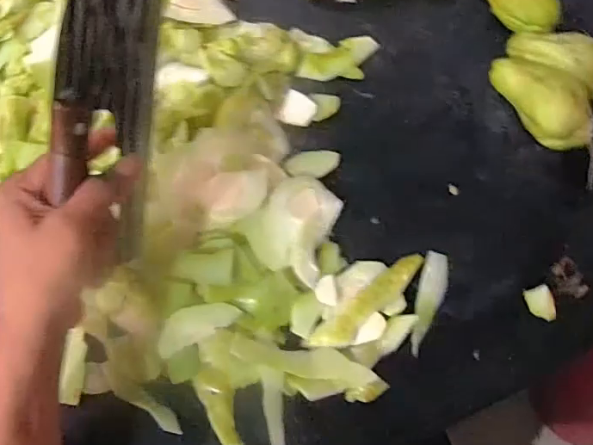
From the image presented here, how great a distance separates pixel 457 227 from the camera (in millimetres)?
441

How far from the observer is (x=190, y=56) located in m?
0.464

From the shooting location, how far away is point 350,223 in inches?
16.87

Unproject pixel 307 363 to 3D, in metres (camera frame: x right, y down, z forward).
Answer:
(0.009, 0.103, 0.375)

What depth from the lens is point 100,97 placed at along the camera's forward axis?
0.288m

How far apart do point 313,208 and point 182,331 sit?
138 millimetres

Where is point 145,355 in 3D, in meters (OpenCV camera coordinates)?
(-0.111, 0.102, 0.379)

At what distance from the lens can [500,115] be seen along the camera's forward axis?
497mm

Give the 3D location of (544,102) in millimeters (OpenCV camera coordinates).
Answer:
(224, -99, 429)

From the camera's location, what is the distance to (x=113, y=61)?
28.6 centimetres

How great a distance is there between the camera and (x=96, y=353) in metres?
0.377

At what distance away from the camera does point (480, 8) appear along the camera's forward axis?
22.65 inches

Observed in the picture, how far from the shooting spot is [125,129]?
12.56 inches
